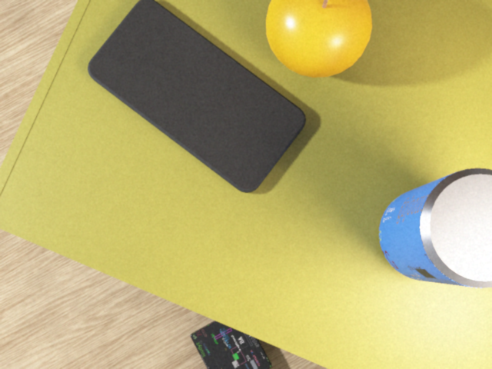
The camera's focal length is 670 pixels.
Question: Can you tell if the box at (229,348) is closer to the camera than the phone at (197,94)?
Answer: Nope

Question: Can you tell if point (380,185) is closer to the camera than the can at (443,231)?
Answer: Nope

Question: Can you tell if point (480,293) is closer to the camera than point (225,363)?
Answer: Yep

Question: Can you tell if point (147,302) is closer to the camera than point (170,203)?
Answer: Nope

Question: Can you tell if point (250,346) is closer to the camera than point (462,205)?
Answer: Nope

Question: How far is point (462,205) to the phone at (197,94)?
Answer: Best guess: 211 millimeters.

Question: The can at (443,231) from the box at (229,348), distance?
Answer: 535 millimeters

